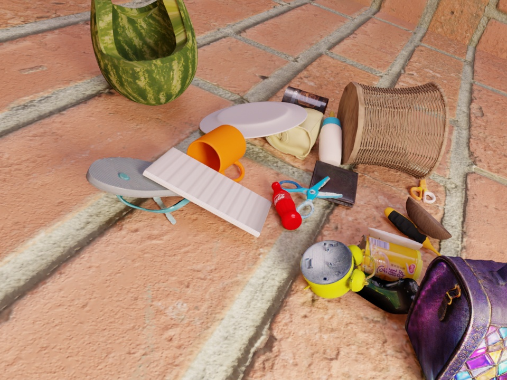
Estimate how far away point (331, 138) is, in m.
1.085
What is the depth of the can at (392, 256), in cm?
82.9
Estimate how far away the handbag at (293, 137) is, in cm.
112.6
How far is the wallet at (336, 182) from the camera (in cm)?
102.6
